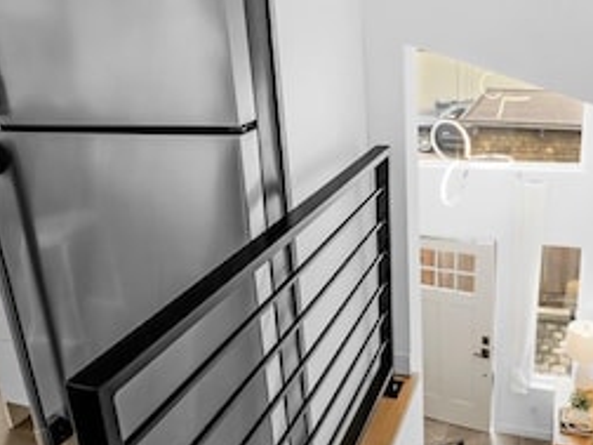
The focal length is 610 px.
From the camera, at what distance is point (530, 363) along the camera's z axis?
5230 millimetres

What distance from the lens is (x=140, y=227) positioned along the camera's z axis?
1.60 metres

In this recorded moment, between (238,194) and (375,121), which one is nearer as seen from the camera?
(238,194)

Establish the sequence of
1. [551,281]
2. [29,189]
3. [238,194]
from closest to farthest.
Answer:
1. [238,194]
2. [29,189]
3. [551,281]

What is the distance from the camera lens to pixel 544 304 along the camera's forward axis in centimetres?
543

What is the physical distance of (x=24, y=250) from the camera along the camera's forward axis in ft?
5.95

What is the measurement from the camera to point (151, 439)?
182cm

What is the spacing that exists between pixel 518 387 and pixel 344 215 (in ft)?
13.4

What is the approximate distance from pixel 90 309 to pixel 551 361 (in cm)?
487

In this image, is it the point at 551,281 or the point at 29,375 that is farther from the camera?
the point at 551,281

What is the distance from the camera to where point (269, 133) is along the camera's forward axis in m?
1.50

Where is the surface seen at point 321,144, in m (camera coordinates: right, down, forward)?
(0.08, -0.23, 1.77)

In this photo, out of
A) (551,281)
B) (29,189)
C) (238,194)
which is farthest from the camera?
(551,281)

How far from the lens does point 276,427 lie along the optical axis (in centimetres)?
167

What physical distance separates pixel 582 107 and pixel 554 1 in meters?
2.97

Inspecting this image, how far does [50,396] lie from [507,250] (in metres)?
3.86

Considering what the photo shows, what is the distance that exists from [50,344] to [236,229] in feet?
2.63

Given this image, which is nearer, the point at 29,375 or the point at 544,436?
the point at 29,375

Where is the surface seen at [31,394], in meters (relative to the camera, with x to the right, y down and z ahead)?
(-0.77, 0.51, 1.93)

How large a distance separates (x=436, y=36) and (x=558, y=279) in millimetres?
3879

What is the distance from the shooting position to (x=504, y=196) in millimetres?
4796

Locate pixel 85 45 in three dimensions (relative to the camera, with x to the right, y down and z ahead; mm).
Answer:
(-489, -424, 1489)

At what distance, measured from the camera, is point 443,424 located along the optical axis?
562 centimetres
